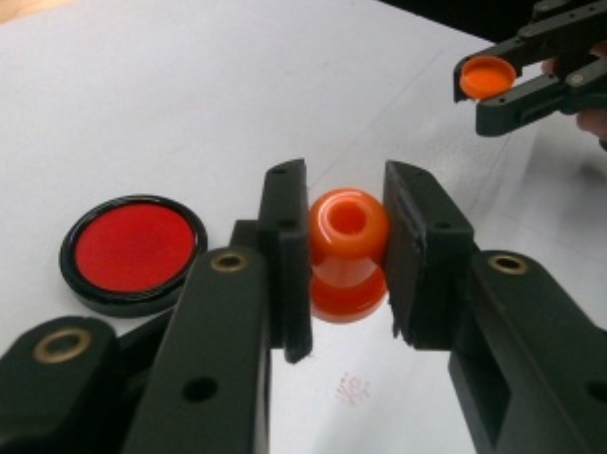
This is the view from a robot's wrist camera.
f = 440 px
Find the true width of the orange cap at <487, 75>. Around 0.028m.
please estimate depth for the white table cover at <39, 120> Around 0.283m.
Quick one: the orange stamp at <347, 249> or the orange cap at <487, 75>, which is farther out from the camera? The orange cap.
